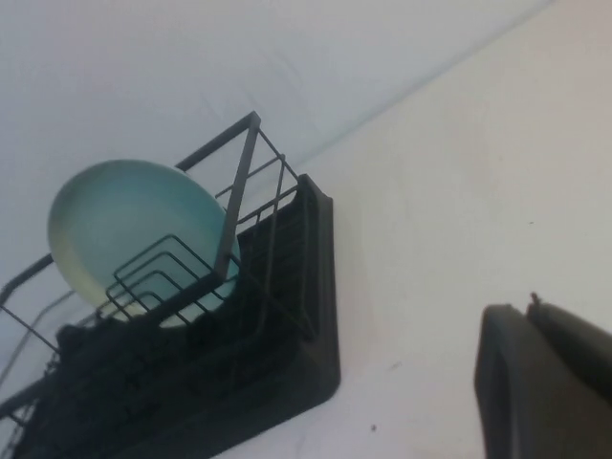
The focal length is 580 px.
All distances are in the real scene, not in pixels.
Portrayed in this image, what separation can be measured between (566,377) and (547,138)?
448mm

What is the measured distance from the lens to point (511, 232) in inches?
16.69

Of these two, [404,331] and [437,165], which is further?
[437,165]

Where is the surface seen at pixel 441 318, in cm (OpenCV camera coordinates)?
(10.0, 5.8, 40.3)

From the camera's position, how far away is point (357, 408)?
392mm

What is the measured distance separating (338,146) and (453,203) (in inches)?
11.66

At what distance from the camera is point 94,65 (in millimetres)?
741

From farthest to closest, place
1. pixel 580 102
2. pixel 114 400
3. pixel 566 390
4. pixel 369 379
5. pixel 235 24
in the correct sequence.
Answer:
pixel 235 24, pixel 114 400, pixel 580 102, pixel 369 379, pixel 566 390

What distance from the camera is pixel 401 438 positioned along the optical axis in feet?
1.149

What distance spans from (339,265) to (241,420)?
17.3cm

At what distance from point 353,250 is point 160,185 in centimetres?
19.3

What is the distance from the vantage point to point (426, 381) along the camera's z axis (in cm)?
37.1

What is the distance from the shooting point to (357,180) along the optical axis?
0.654 metres

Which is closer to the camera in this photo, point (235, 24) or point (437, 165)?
point (437, 165)

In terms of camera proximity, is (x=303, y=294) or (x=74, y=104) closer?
(x=303, y=294)

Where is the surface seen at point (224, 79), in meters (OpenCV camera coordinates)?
(-0.095, -0.202, 0.747)

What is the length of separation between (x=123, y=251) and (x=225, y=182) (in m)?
0.254

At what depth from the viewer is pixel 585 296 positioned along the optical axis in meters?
0.341

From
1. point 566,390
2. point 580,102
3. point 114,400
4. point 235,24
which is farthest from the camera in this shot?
point 235,24

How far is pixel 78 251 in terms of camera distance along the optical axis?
585 mm

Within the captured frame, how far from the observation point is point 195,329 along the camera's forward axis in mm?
585

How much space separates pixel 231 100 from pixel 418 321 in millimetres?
456

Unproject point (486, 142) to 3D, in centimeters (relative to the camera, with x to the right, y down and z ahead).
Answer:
(17.5, -8.8, 54.1)
